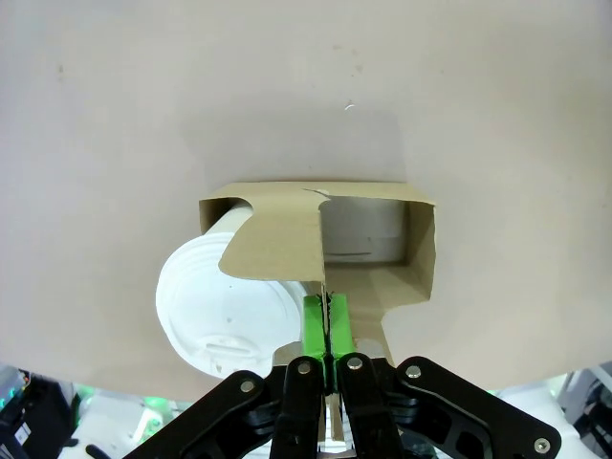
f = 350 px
[INFO] the spot at pixel (374,112) depth (from camera): 31.1 centimetres
[INFO] the spot at pixel (399,71) range from camera: 29.9 centimetres
[INFO] camera-to-spot at pixel (570,91) distance: 29.1 centimetres
[INFO] straight-line distance the spot at pixel (399,71) to the spot at pixel (313,129): 10.2 centimetres
